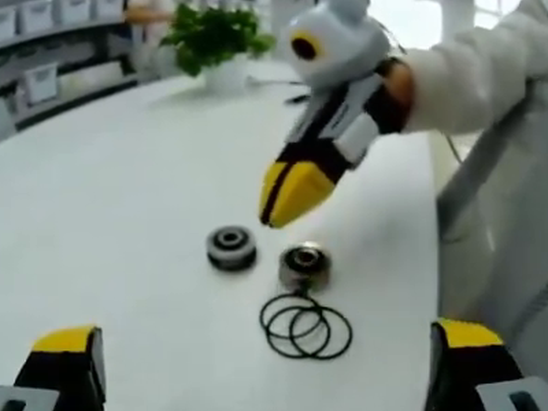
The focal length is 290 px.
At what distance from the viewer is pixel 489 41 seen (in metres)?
0.197

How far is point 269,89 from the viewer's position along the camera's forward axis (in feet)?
2.925

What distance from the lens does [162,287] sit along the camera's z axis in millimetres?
219

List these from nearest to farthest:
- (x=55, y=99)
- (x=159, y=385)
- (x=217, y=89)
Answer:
(x=159, y=385) → (x=217, y=89) → (x=55, y=99)

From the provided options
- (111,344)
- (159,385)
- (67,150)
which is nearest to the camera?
(159,385)

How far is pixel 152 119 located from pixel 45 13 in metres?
1.804

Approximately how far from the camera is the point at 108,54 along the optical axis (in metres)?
2.198

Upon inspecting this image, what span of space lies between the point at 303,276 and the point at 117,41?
3.015 metres

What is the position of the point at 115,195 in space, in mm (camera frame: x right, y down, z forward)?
(-206, -12, 341)

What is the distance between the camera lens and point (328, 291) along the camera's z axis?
0.218 meters

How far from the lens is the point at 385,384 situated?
149mm

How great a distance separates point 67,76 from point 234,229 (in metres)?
2.478

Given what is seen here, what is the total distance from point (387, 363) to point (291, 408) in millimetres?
69

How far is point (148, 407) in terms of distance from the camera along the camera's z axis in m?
0.133

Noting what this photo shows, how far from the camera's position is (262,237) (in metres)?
0.275

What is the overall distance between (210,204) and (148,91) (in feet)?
3.079

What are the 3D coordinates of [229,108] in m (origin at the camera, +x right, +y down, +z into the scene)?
(-0.109, -0.238, 0.686)

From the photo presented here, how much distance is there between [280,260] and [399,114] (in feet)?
0.508

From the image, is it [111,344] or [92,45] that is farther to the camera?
[92,45]

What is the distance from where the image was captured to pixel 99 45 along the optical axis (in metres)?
2.082

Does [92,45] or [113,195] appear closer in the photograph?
[113,195]

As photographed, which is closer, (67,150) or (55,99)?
(67,150)

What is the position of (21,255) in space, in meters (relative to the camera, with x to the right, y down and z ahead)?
(-0.281, 0.060, 0.231)
